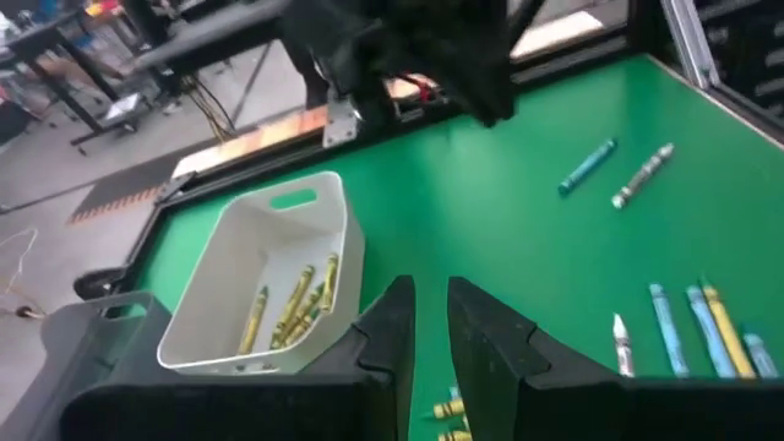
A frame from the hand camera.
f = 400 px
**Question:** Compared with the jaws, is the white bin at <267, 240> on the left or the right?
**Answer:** Left

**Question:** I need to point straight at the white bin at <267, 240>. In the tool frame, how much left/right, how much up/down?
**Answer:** 6.2 inches to the left, 4.6 inches down

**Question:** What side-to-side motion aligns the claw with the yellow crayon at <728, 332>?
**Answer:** 8.0 inches to the right

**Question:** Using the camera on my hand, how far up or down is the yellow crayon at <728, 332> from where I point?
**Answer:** 3.8 inches down

